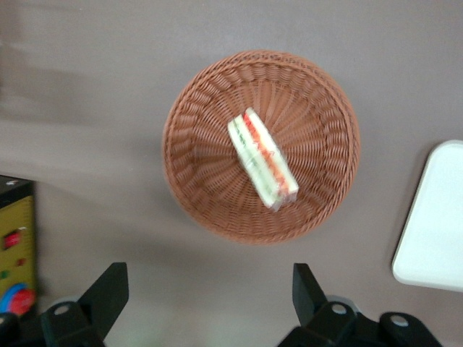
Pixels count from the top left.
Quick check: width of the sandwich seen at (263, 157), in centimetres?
5.3 cm
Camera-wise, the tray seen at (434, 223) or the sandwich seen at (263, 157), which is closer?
the sandwich
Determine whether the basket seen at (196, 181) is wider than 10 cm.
yep
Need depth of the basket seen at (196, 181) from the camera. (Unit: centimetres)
46.9 cm
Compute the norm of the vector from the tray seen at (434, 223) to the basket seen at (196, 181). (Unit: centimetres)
42.7 cm
